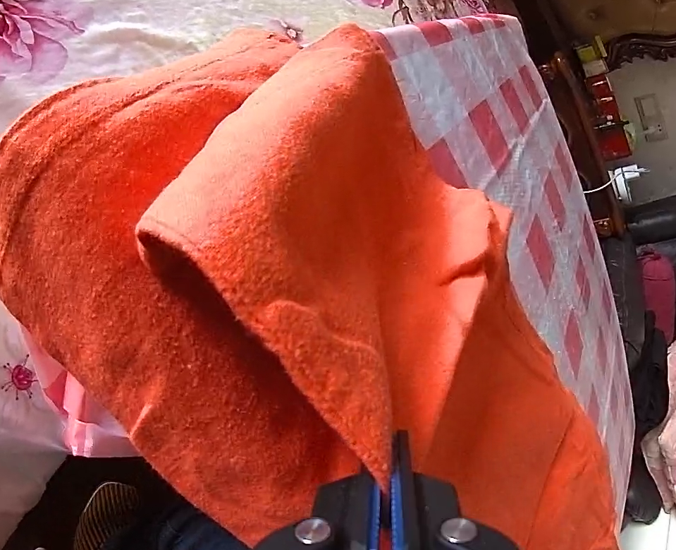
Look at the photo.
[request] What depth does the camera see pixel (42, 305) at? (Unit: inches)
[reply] approximately 4.5 in
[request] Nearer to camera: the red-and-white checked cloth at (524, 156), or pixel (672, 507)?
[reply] the red-and-white checked cloth at (524, 156)
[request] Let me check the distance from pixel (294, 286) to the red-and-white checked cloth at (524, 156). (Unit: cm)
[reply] approximately 35.9 cm
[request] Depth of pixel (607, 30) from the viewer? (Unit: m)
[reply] approximately 1.076 m
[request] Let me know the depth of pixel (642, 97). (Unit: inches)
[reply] approximately 47.2 in
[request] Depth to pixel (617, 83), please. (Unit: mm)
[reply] approximately 1224 mm
